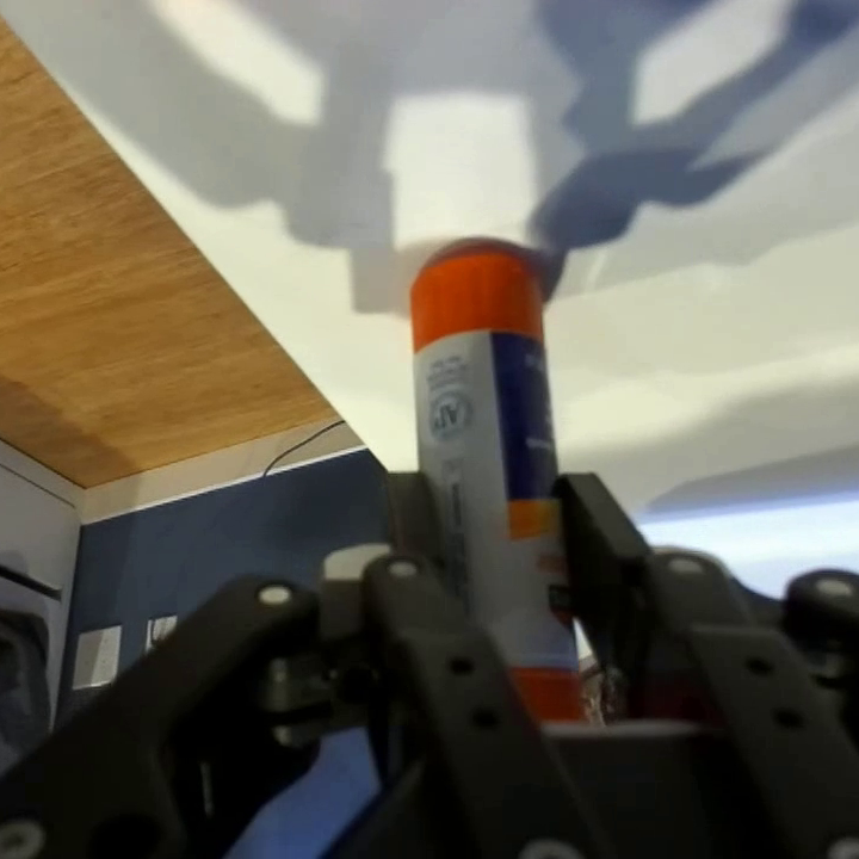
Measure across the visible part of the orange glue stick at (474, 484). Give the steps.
Real span ≈ 2.3 cm
Edges: (428, 488), (556, 477)
Apparent span = √((556 - 428)² + (488 - 477)²) = 128 px
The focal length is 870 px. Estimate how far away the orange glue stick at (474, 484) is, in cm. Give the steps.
Depth = focal length × real span / apparent span = 870 × 2.3 / 128 = 15.6 cm
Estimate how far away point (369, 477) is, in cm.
161.5
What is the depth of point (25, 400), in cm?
163.1
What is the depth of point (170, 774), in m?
0.091
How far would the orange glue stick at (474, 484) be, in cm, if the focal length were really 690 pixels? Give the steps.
Depth = focal length × real span / apparent span = 690 × 2.3 / 128 = 12.4 cm
